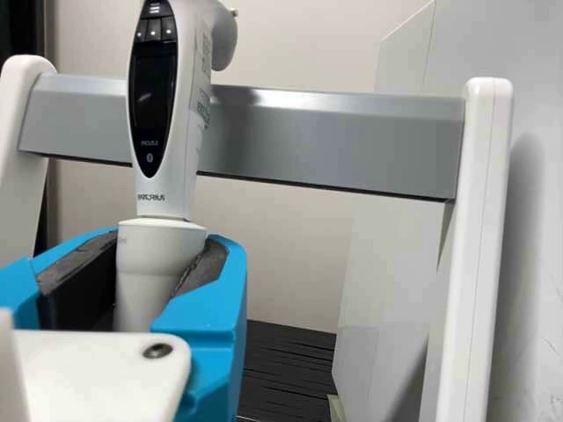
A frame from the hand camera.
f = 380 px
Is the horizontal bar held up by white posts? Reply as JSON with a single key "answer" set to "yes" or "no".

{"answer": "yes"}

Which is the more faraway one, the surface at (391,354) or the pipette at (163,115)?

the surface at (391,354)

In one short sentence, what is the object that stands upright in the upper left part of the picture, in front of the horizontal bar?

It is a white electronic pipette with a dark display panel.

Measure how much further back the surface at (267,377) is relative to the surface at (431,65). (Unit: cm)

about 27.5 centimetres

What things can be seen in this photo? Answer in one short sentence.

A white handheld electronic device, blue and black gripper parts, and a white rack with a grey bar are in view.

